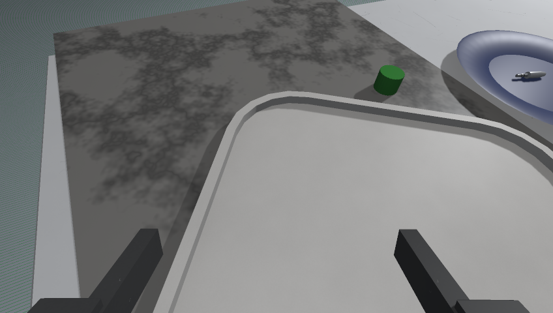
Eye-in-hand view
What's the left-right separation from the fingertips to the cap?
Approximately 107mm to the right.

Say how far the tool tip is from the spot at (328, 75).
221mm, roughly.

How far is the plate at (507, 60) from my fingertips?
That's about 376mm.

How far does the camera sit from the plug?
Maybe 292mm.

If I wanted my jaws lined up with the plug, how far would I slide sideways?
About 278mm to the right, I think.

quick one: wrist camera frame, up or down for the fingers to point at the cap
Camera frame says up.

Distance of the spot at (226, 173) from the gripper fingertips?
98mm, roughly.

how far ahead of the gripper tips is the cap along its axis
About 178mm.

